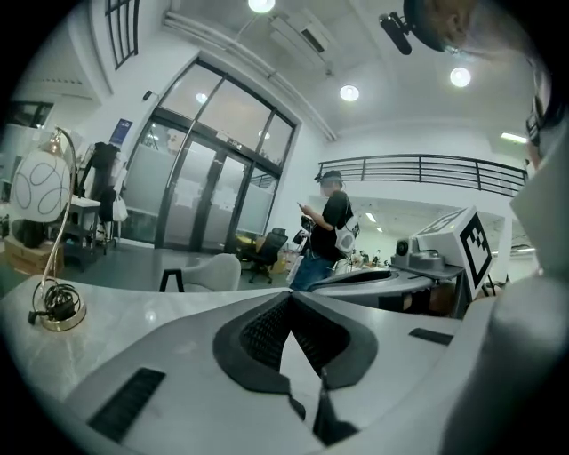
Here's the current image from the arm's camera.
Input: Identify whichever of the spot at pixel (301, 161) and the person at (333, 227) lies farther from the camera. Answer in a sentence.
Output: When the spot at pixel (301, 161) and the person at (333, 227) are compared by camera distance, the farther is the spot at pixel (301, 161).
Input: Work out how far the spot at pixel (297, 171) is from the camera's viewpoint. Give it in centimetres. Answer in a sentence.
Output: The spot at pixel (297, 171) is at a depth of 372.8 cm.
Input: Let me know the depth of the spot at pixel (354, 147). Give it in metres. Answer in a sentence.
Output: From the lens, the spot at pixel (354, 147) is about 3.544 m away.
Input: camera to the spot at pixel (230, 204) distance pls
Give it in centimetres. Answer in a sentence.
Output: The spot at pixel (230, 204) is at a depth of 296.1 cm.
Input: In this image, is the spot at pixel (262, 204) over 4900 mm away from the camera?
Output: no
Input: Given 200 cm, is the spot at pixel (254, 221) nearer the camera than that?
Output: no
